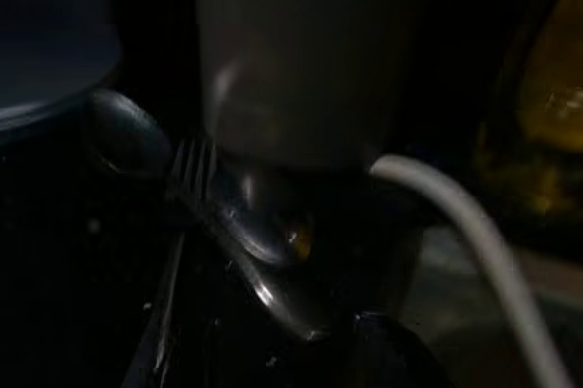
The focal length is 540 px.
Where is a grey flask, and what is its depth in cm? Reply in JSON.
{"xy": [305, 38], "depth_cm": 24.2}
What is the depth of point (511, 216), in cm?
27.3
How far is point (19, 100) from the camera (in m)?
0.29
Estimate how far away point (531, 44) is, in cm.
26.2
